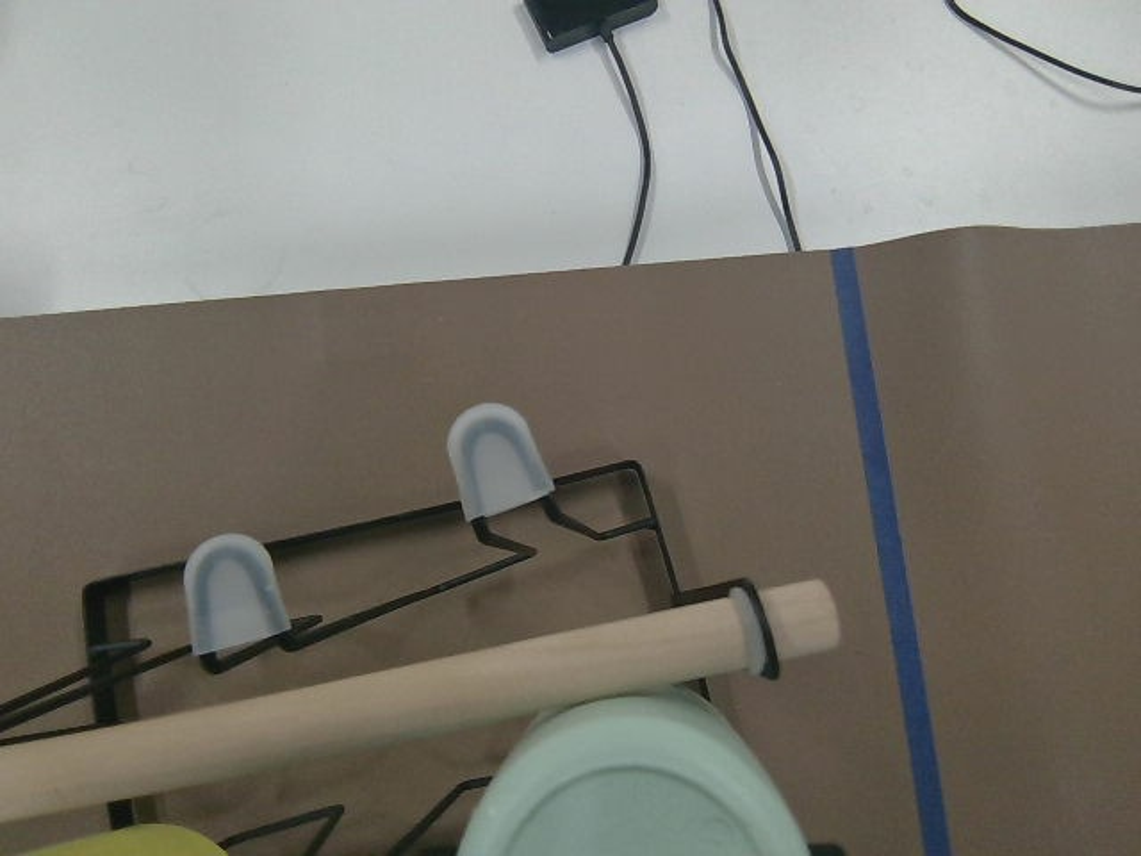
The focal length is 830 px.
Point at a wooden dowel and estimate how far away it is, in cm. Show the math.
Position in the image: (239, 739)
Edge pixels: (366, 674), (380, 744)
Span in the image = sqrt((380 - 366)^2 + (744 - 674)^2) = 71 px
Physical span: about 1.3 cm
Distance from the camera = focal length * physical span / span in the image = 830 * 1.3 / 71 = 15.2 cm
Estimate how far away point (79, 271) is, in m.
0.476
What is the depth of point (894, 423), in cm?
34.6
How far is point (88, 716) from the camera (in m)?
0.326
